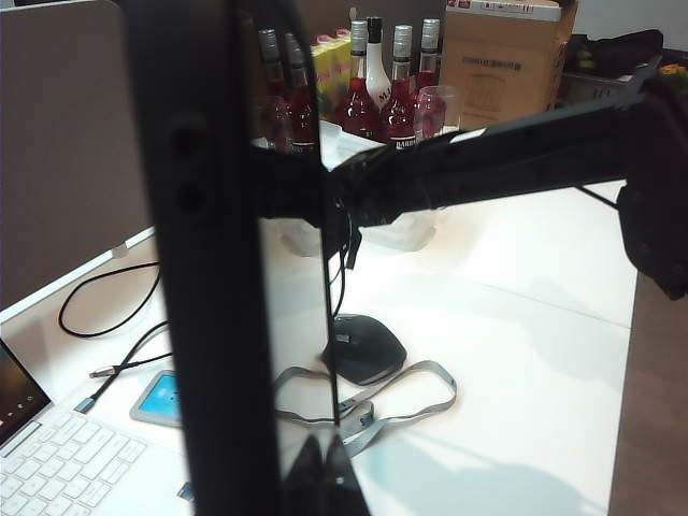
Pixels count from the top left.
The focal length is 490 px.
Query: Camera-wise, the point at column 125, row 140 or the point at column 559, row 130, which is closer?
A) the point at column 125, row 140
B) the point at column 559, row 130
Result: B)
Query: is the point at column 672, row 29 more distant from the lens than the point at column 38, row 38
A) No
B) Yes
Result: B)
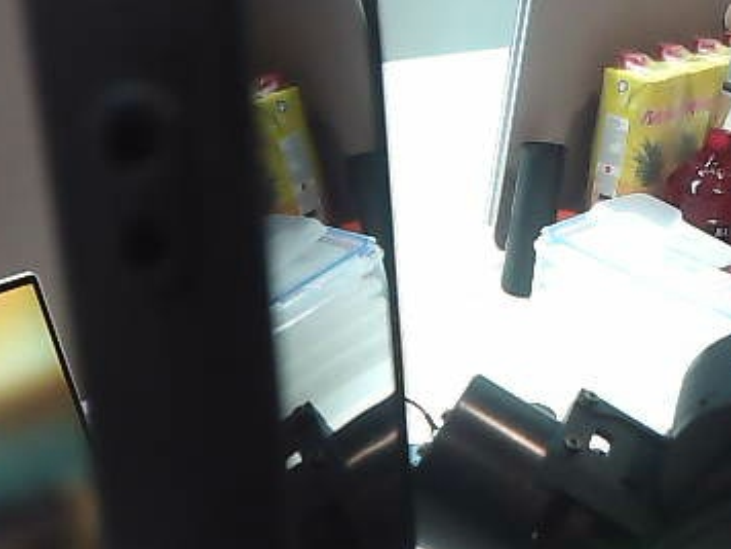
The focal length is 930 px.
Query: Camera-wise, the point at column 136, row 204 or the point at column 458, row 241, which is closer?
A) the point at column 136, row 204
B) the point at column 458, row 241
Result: A)
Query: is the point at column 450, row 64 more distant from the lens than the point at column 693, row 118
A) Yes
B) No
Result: A)
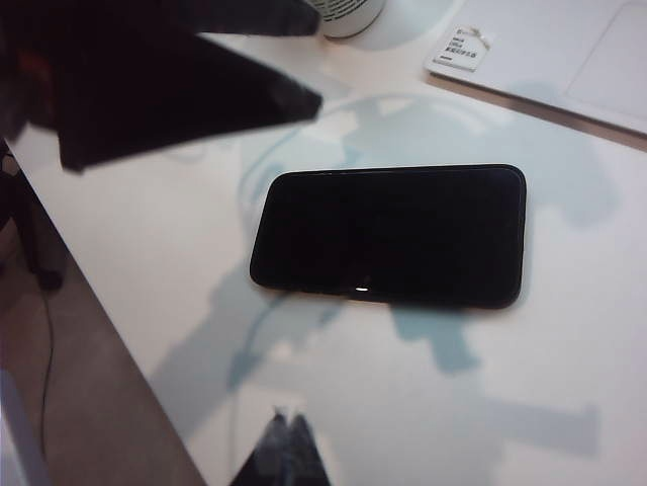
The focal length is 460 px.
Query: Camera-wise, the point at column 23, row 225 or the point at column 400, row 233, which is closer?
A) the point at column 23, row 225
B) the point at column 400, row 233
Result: B)
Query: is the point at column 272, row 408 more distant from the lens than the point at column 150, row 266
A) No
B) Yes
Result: A)
